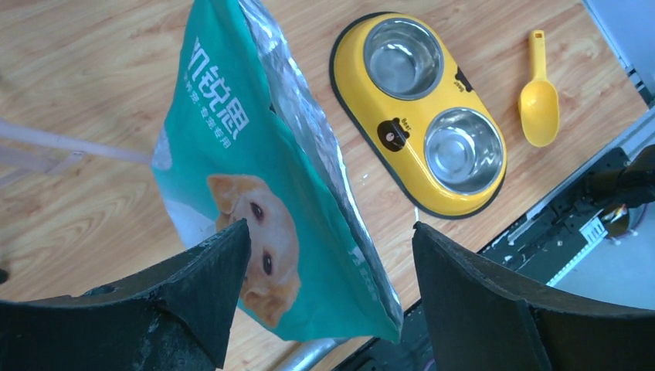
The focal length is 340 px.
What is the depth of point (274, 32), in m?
0.160
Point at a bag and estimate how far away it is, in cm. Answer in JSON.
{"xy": [249, 165], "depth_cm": 20.7}
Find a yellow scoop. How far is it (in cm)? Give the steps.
Pixel: (537, 100)
Opposite edges: (523, 88), (554, 88)
Apparent span = 554 - 523 = 31 px
Real span ≈ 5.1 cm
Depth = focal length * real span / apparent span = 340 * 5.1 / 31 = 55.9 cm
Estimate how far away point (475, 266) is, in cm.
9.6
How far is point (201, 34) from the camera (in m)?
0.190
